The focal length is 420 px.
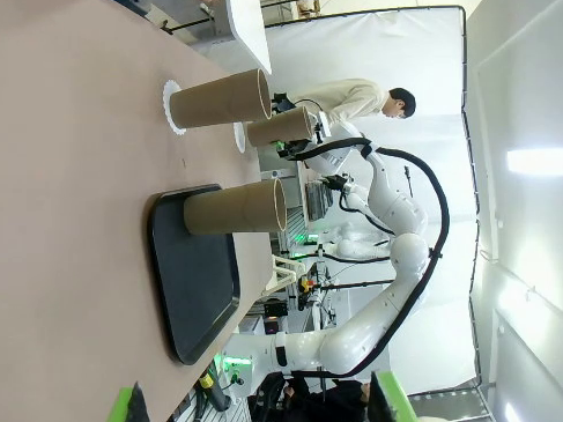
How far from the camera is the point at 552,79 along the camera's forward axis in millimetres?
2456

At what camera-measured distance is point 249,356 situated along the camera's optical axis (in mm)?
1106

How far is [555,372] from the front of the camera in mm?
2499

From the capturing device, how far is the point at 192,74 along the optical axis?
0.79 meters

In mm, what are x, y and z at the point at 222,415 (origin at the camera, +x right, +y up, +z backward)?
(-164, -576, -1082)

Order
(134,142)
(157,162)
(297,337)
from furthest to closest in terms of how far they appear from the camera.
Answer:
(297,337) > (157,162) > (134,142)

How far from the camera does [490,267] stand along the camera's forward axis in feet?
12.71

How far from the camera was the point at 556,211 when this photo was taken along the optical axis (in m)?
2.60

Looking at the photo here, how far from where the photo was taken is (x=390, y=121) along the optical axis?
331.0 cm

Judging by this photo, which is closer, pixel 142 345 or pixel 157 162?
pixel 142 345

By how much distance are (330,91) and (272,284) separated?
140.3 centimetres

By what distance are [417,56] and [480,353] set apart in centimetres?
307.7

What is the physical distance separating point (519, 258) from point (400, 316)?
284.7cm

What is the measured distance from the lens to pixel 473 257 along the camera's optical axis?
3648 mm

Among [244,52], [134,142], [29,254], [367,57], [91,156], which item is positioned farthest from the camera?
[367,57]

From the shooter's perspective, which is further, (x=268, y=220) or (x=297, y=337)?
(x=297, y=337)

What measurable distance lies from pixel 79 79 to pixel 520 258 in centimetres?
369.6

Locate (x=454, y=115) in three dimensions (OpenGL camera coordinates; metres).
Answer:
(1.443, 0.811, -3.249)

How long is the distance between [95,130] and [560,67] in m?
2.96

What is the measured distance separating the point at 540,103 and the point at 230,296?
2.93 m

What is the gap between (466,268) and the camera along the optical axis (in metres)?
3.68

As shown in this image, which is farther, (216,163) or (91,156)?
(216,163)

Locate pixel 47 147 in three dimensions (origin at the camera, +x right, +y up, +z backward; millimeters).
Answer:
(-231, 66, -371)
